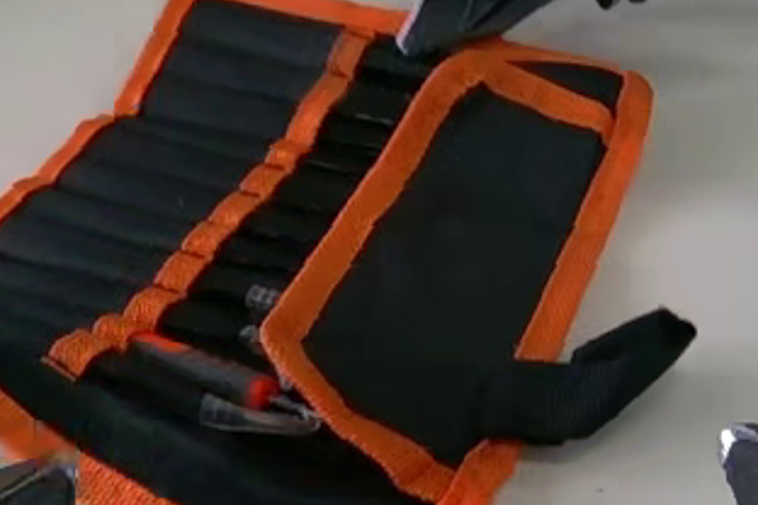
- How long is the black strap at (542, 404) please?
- 4.9 centimetres
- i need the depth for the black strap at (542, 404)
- 20.5 centimetres
